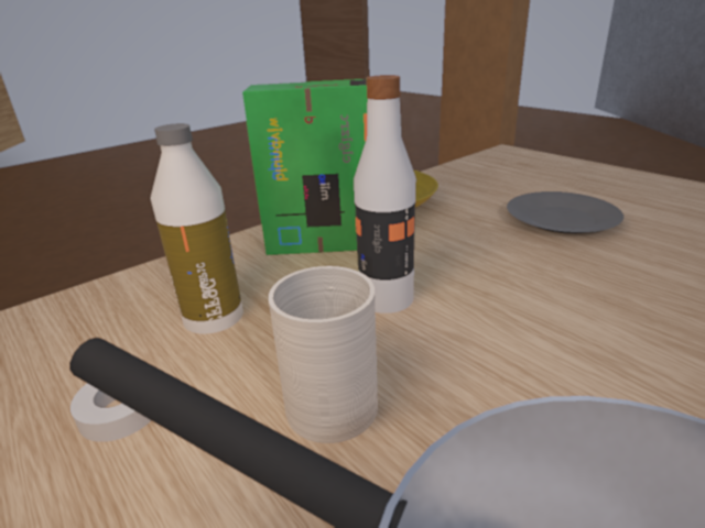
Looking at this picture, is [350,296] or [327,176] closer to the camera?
[350,296]

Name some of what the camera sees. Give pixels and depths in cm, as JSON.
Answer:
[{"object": "bottle", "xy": [195, 234], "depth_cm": 43.9}, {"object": "plate", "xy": [565, 211], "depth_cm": 71.5}, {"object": "mug", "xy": [326, 351], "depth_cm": 31.8}]

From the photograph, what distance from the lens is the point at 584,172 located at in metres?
0.883

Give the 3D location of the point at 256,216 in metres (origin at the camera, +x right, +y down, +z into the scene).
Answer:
(-0.548, -0.272, 2.732)

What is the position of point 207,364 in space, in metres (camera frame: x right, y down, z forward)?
(-0.135, 0.094, 0.446)

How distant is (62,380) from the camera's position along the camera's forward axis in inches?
17.18

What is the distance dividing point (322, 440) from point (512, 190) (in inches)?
23.62

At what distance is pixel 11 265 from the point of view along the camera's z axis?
91.04 inches

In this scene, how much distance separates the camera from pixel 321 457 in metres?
0.204

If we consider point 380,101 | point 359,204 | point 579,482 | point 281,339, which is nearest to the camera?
point 579,482

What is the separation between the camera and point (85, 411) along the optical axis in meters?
0.373

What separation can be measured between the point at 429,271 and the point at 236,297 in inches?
9.11

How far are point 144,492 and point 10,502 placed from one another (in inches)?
3.58

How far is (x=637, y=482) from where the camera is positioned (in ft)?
0.802

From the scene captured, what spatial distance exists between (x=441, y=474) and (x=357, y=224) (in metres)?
0.297

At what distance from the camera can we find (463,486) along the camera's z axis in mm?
238

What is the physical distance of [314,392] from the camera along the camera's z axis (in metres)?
0.336

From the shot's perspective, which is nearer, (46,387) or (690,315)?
(46,387)
